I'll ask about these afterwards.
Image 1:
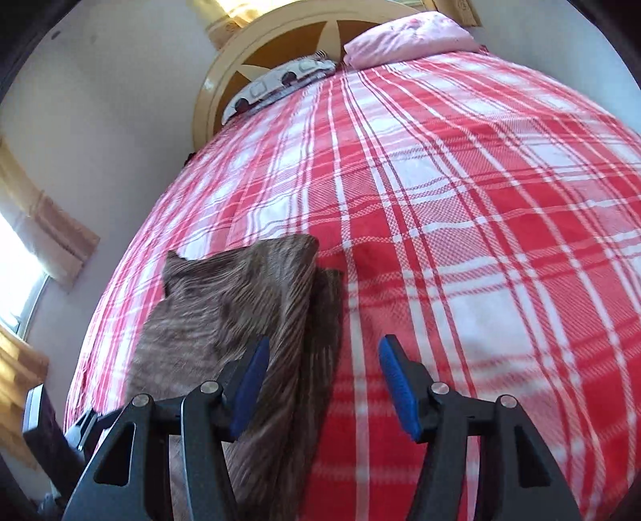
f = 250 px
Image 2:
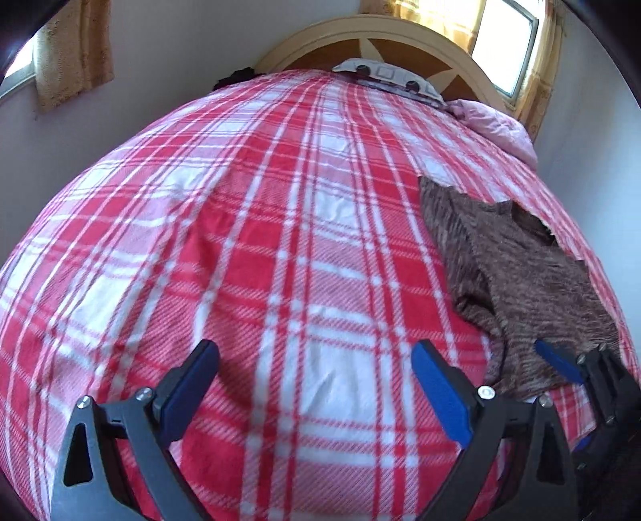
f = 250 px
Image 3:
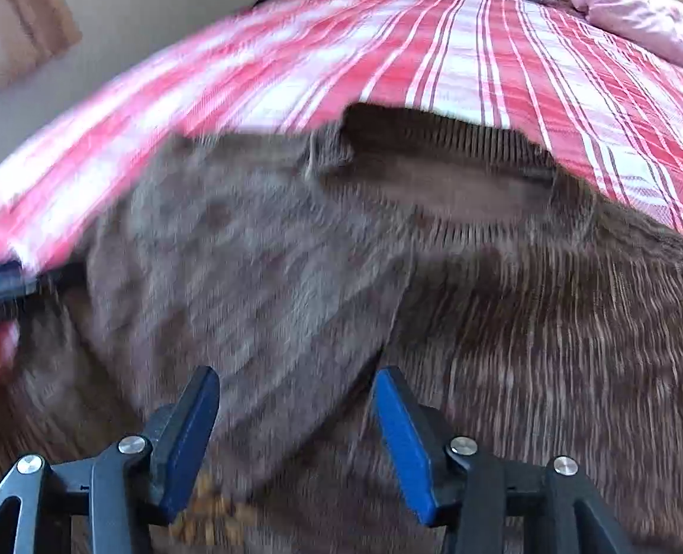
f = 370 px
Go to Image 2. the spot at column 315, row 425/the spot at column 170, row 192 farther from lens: the spot at column 170, row 192
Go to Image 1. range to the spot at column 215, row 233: 12.9 inches
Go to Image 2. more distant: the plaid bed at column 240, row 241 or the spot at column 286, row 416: the plaid bed at column 240, row 241
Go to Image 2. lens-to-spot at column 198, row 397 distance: 3.3 inches
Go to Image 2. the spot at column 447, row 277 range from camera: 7.2 inches
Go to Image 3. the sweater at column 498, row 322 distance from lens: 5.4 inches
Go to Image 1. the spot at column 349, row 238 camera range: 7.8 inches
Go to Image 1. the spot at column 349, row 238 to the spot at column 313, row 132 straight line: 12.3 inches
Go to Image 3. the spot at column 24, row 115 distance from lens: 32.4 inches
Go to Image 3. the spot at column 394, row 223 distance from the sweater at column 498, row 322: 3.0 inches
